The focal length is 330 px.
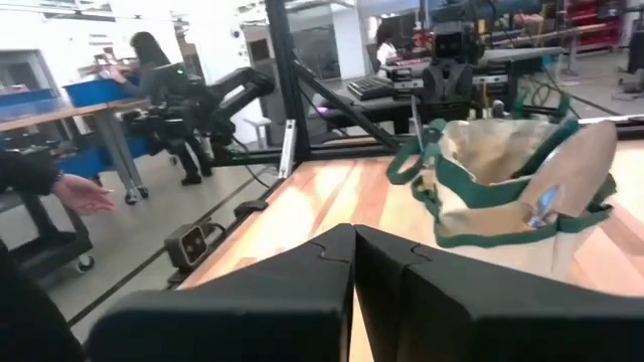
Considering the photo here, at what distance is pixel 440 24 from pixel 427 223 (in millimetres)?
330

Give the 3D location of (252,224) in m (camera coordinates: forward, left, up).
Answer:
(0.545, 0.117, -0.069)

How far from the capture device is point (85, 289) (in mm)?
2015

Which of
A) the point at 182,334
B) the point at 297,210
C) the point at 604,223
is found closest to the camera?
the point at 182,334

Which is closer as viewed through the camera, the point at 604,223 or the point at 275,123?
the point at 604,223

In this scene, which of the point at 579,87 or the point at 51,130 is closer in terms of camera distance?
the point at 51,130

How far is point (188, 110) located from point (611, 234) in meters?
0.800

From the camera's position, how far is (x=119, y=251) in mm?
2396

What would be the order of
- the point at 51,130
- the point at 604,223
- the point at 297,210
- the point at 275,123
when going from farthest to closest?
the point at 51,130 → the point at 275,123 → the point at 297,210 → the point at 604,223

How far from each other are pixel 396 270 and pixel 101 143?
3.761m

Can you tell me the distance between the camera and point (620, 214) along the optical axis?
1.313 feet

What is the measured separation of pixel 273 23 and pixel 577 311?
780 millimetres

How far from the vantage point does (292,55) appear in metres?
0.738

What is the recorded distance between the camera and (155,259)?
220.8cm

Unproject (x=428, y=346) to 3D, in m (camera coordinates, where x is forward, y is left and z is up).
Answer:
(0.056, -0.018, -0.028)

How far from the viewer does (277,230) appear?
0.512m

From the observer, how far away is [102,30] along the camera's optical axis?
3.934 metres

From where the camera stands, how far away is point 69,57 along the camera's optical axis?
381.7cm

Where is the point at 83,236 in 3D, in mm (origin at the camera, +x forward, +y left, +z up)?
(2176, 1609, -360)

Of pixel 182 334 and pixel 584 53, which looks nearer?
pixel 182 334

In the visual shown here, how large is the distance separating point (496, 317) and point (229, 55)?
5.047 m

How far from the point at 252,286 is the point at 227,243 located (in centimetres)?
47.1

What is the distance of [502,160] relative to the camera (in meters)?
0.349
